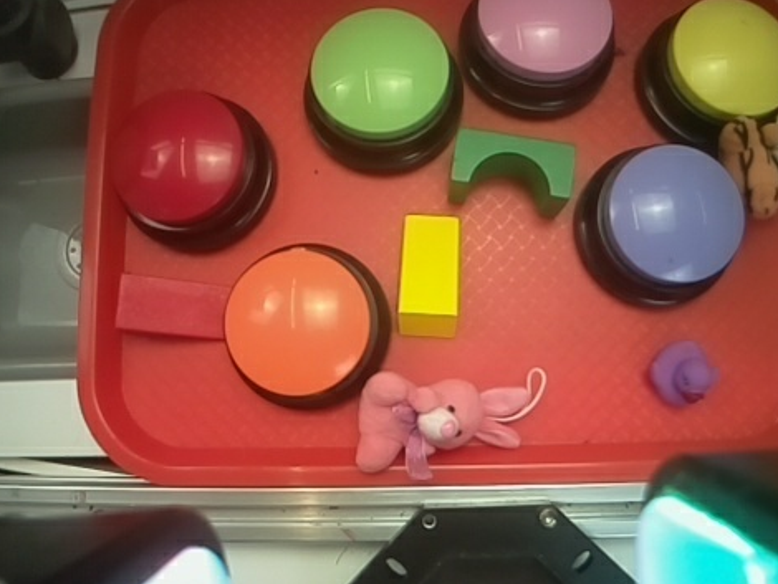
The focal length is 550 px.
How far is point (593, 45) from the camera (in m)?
0.275
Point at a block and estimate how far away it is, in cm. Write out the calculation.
Position in the image: (429, 275)
Opposite edges: (427, 336), (432, 215)
Apparent size = sqrt((432 - 427)^2 + (336 - 215)^2) = 121 px
Real size: about 6.4 cm
Distance from the camera = focal length * real size / apparent size = 550 * 6.4 / 121 = 29.1 cm
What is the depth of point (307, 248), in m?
0.269
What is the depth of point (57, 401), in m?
0.290
